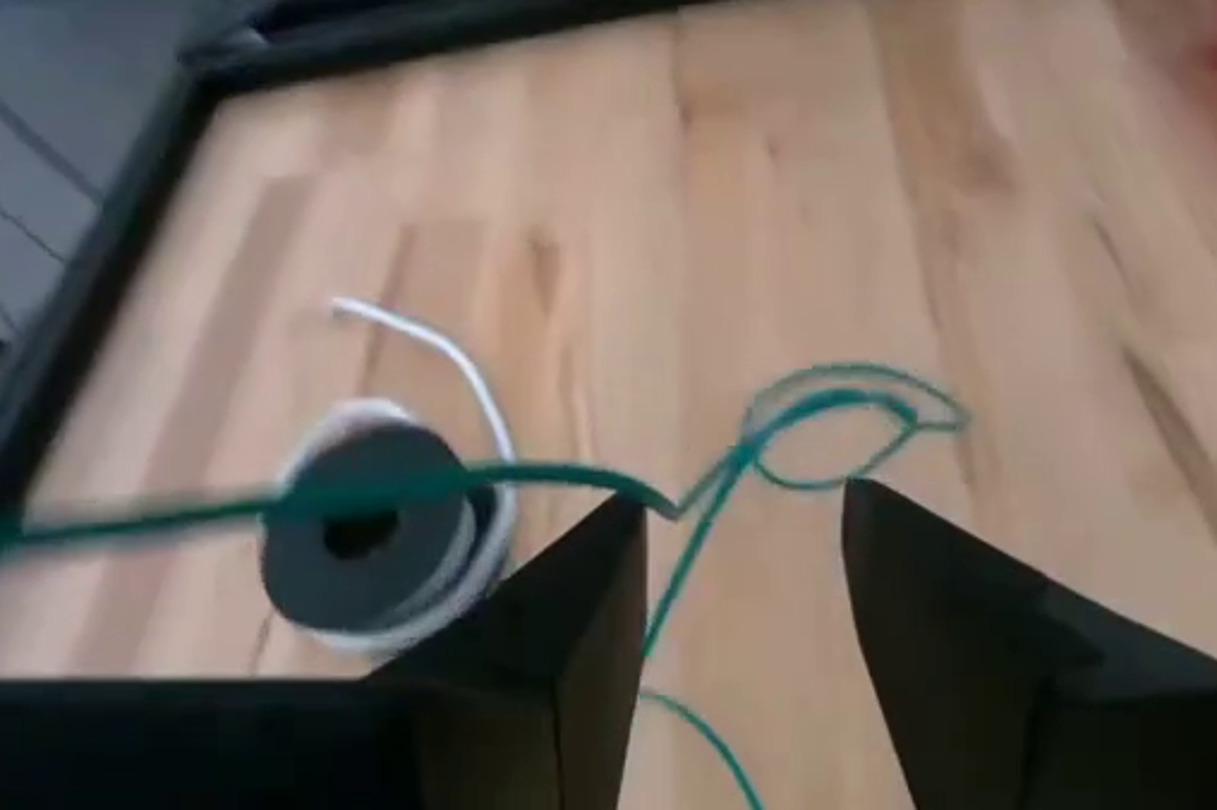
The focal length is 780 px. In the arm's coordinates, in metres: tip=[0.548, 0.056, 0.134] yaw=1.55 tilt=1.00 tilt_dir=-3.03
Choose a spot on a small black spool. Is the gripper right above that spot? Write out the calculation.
Small black spool: at (355, 566)
Spot straight below the gripper: (820, 732)
Gap right in the picture ≈ -0.128 m
Gap up in the picture ≈ 0.042 m
Picture right, in the arm's axes = (cos(yaw), sin(yaw)) = (cos(1.55), sin(1.55)) = (0.021, 1.000)
Picture up, in the arm's axes = (-sin(yaw), cos(yaw)) = (-1.000, 0.021)
Move = gap right × picture right + gap up × picture up = -0.128 × (0.021, 1.000) + 0.042 × (-1.000, 0.021) = (-0.045, -0.127) m
Goal = tip + move = (0.548, 0.056) + (-0.045, -0.127) = (0.503, -0.071) m
Length of the move = √((-0.045)² + (-0.127)²) = 0.135 m
Lined up (within 0.02 m)? 0.135 ≥ 0.02, so no
